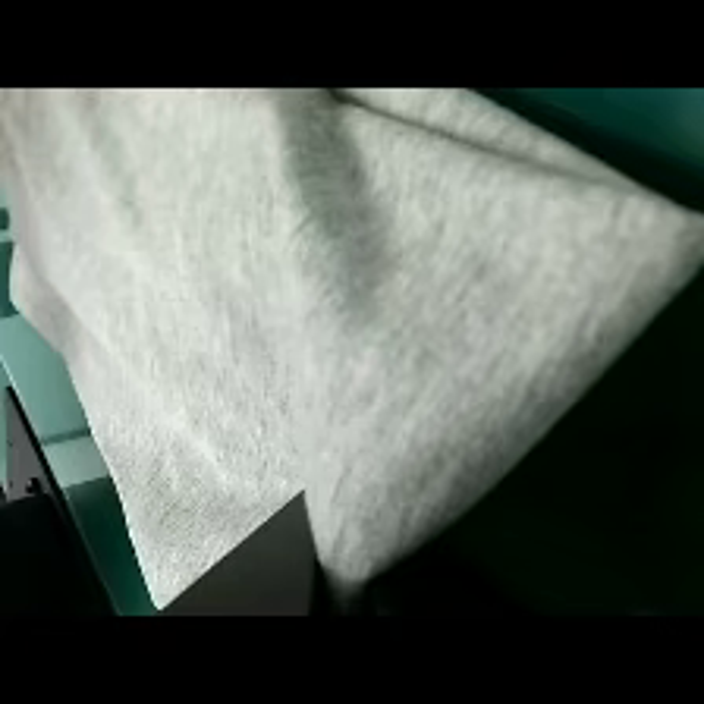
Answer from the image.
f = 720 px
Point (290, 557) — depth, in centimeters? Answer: 12.2
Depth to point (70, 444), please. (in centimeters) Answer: 49.2
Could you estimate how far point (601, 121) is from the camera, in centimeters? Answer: 12.7
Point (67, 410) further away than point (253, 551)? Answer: yes
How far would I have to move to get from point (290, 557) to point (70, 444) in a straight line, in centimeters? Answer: 40.2
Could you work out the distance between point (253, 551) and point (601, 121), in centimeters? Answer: 9.7
